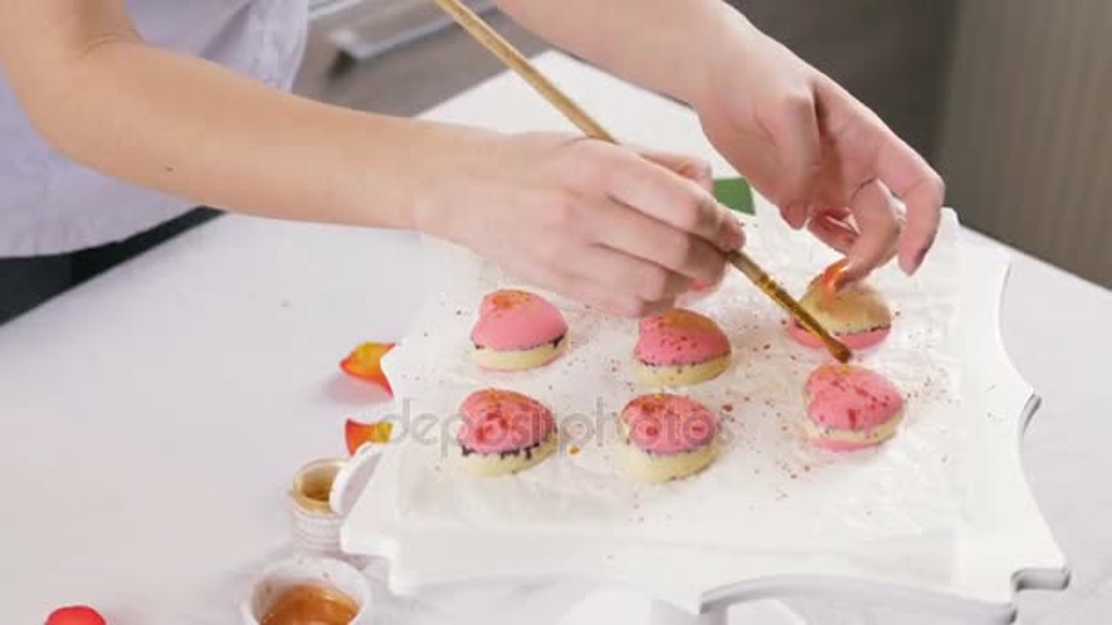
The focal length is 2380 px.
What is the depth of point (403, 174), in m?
1.087
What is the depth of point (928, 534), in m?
1.042
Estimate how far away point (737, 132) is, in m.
1.227
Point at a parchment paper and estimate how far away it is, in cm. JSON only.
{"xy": [747, 410], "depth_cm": 113.5}
